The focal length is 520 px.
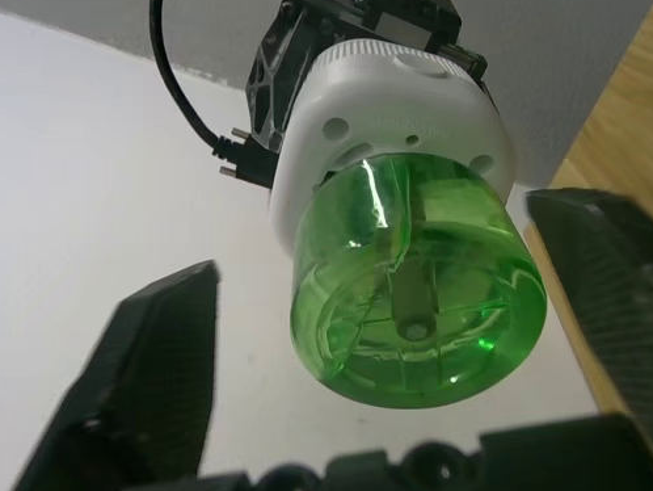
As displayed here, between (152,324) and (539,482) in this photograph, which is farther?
(152,324)

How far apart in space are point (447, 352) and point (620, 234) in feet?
0.15

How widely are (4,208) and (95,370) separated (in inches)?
15.95

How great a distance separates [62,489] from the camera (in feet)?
0.24

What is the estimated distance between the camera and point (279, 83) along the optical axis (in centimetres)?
16.5

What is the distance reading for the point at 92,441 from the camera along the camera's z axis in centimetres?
7.7

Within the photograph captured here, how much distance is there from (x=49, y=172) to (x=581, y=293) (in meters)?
0.49

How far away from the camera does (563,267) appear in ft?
0.32

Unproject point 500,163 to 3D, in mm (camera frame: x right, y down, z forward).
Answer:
(42, -20, 123)

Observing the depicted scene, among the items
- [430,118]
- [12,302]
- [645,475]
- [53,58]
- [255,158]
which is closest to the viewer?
[645,475]

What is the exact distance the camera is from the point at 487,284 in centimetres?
10.5

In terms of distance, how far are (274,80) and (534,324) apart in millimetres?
109

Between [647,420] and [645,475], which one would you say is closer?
[645,475]

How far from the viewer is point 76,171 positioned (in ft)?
1.60

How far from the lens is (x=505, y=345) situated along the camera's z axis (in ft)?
0.37

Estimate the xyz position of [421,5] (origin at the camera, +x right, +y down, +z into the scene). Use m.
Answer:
(0.031, -0.078, 0.163)

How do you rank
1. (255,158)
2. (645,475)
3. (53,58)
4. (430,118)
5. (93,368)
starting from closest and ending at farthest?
(645,475) → (93,368) → (430,118) → (255,158) → (53,58)

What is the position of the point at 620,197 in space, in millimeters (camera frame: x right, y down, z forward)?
(52, -9, 90)

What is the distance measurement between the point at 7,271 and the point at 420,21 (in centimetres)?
34.6

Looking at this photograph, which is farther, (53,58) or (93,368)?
(53,58)

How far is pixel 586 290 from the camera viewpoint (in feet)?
0.29

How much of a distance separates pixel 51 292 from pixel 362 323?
34.2cm

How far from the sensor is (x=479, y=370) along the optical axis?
11.4 centimetres
